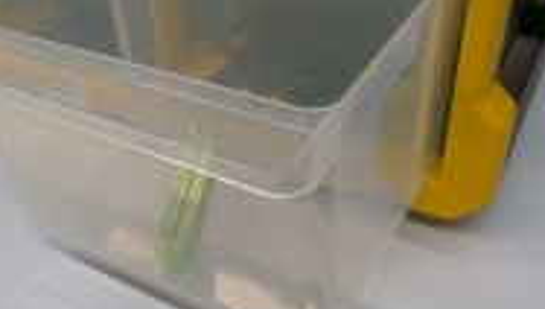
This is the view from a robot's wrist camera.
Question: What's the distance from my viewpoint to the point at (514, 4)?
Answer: The camera is 20.1 centimetres from the point at (514, 4).

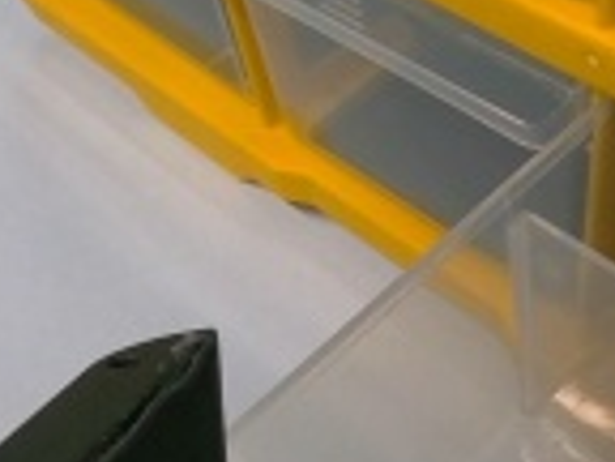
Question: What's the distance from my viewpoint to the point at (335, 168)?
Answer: The camera is 28.1 centimetres from the point at (335, 168).

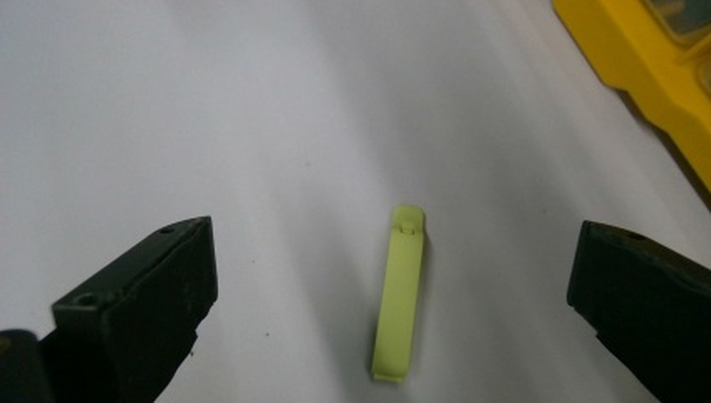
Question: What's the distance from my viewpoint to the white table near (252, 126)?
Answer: The camera is 17.0 centimetres from the white table near (252, 126).

